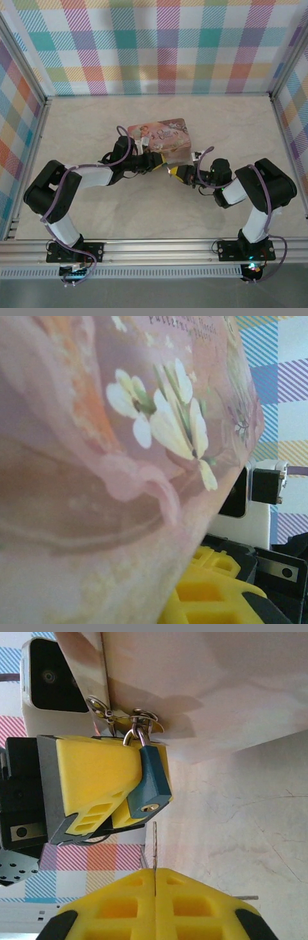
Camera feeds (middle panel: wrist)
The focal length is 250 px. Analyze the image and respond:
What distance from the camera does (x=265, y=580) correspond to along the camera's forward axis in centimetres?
17.7

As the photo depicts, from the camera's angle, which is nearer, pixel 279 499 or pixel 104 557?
pixel 104 557

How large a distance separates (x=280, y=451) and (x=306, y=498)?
0.12m

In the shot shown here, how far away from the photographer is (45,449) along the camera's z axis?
45 millimetres

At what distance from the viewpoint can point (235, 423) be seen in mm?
106

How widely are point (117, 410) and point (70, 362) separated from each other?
0.01 metres

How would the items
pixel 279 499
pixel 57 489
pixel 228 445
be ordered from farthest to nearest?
1. pixel 279 499
2. pixel 228 445
3. pixel 57 489

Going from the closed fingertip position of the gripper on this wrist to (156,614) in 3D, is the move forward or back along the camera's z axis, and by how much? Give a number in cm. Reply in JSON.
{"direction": "back", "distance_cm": 3.4}

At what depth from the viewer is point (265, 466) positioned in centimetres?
17.6

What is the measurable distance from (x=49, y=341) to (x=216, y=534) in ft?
0.59

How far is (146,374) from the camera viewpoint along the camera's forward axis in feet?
0.21

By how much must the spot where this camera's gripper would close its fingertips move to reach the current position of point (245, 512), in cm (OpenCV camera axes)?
(6.8, -0.7, 8.3)

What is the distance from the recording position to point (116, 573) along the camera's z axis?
0.05m

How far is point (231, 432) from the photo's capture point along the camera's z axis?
0.10 metres

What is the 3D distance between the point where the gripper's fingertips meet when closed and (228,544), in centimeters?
10.3

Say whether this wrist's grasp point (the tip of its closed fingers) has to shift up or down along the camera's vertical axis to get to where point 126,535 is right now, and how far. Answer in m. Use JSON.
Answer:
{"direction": "up", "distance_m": 0.021}

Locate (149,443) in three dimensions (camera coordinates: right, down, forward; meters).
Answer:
(-0.001, -0.007, 0.063)

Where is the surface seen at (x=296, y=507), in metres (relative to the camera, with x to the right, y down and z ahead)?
(0.338, 0.090, 0.620)

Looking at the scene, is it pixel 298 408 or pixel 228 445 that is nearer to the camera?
pixel 228 445

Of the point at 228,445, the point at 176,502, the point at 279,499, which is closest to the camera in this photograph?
the point at 176,502

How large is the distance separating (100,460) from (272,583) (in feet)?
0.56

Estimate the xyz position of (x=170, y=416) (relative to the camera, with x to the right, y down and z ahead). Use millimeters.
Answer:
(4, -15, 70)

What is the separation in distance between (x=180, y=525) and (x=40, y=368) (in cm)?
4.9

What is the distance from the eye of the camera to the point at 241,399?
0.382 feet

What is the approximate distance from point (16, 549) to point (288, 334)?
685 millimetres

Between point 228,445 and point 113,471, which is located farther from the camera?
point 228,445

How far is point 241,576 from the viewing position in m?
0.14
